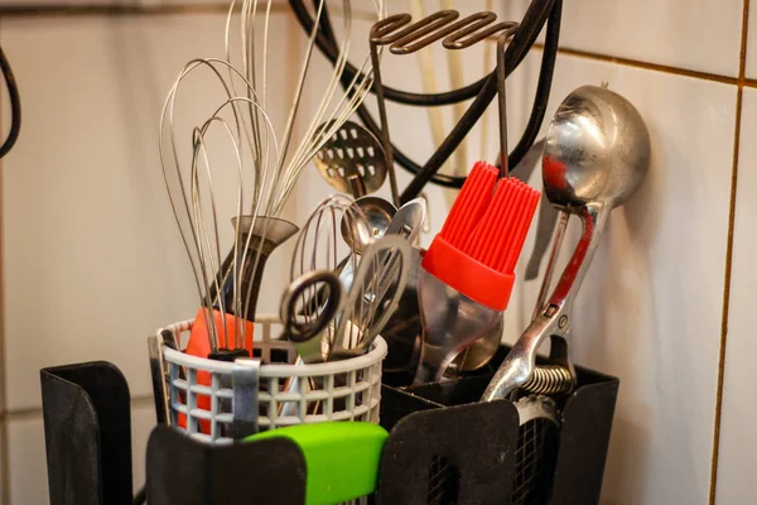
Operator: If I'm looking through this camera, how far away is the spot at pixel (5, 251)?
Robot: Looks like 40.0 in.
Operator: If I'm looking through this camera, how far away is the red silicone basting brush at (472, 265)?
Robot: Looks like 30.6 in.
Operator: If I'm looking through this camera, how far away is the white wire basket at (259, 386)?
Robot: Looks like 30.0 in.
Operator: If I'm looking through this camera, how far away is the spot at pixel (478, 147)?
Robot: Looks like 39.2 in.
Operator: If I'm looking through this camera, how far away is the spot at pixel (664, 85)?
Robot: Looks like 32.4 in.
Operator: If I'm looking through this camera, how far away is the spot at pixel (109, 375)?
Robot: Looks like 31.7 in.
